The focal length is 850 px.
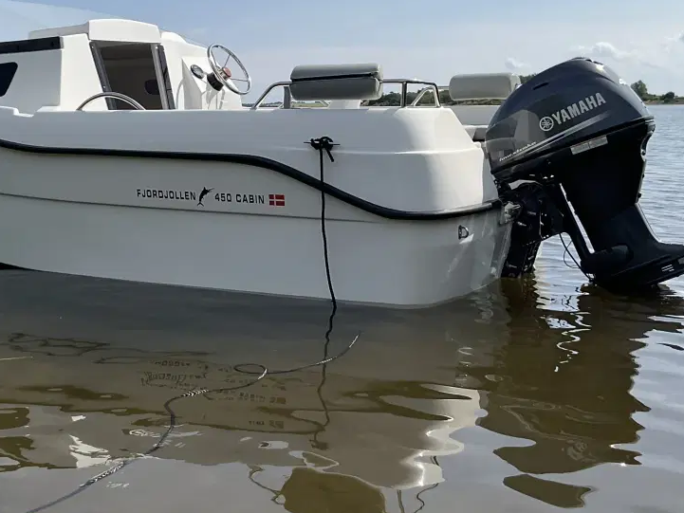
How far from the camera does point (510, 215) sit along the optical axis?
5871mm

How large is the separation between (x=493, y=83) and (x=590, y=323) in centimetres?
254

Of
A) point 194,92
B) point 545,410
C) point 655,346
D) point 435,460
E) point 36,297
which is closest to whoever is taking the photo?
point 435,460

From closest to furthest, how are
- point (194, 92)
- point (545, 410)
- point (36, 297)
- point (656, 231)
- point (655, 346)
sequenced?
1. point (545, 410)
2. point (655, 346)
3. point (36, 297)
4. point (194, 92)
5. point (656, 231)

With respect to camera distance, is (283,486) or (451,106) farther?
(451,106)

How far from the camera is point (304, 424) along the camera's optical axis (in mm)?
3640

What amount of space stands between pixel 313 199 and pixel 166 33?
2751mm

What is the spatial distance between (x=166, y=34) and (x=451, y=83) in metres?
2.46

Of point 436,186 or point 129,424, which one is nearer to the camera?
point 129,424

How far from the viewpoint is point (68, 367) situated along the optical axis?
4352mm

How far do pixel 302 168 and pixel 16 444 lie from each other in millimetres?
2531

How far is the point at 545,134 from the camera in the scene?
5372 mm

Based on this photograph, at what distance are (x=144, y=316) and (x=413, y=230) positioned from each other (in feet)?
5.81

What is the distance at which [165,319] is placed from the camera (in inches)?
208

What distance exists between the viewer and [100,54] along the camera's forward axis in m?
6.57

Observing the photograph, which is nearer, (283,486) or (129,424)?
(283,486)

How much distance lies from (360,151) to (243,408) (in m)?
1.96

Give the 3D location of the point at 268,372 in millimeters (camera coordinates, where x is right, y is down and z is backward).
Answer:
(-373, 586, -4335)

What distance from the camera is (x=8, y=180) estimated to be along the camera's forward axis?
615cm

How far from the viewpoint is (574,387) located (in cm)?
421

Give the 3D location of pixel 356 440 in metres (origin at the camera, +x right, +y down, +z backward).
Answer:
(0.05, 0.74, -3.47)

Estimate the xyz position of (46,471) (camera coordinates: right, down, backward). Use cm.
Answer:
(-109, 80, -309)

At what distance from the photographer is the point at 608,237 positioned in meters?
5.45
